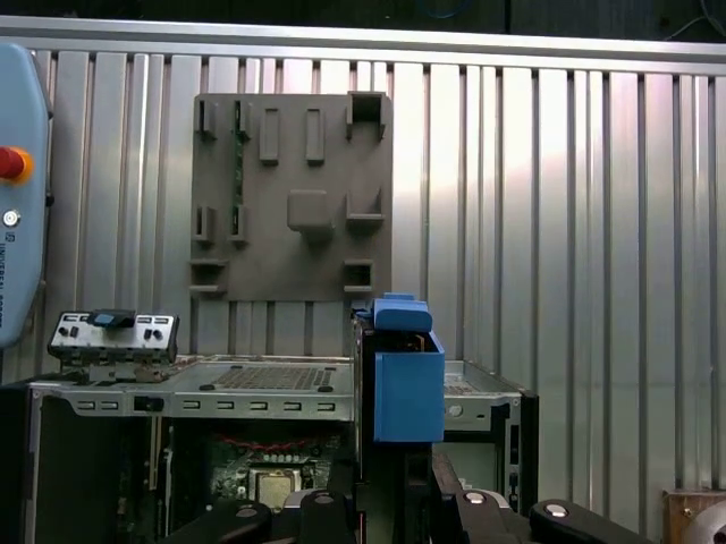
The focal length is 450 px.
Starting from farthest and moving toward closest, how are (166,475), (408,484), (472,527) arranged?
(166,475) → (408,484) → (472,527)

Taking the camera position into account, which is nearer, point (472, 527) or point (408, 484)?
point (472, 527)

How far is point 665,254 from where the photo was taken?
48.3cm

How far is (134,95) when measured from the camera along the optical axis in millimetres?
470

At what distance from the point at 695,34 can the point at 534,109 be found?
1.341 meters

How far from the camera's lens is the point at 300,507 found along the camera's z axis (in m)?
0.107

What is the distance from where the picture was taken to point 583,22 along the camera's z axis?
135.1 centimetres

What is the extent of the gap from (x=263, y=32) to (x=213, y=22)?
102.3cm

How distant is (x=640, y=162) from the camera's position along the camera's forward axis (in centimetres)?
48.6

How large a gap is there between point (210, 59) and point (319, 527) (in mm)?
499

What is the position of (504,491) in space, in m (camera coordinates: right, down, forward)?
(0.095, 0.145, 0.302)

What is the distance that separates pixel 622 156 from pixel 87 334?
54.1cm

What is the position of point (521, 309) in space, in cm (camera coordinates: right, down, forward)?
(16.8, 3.4, 47.6)

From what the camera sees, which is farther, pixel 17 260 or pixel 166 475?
pixel 17 260

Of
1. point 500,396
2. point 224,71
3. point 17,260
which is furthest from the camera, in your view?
point 224,71

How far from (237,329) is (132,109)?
0.847ft

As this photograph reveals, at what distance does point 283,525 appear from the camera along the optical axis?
103 millimetres

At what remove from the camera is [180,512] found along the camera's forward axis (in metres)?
0.386

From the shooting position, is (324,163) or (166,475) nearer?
(166,475)

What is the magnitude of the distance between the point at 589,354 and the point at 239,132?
43.0 cm

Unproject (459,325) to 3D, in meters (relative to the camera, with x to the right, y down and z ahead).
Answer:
(0.102, 0.051, 0.473)

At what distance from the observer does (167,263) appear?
1.527ft

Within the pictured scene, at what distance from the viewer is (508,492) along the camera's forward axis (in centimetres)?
30.2
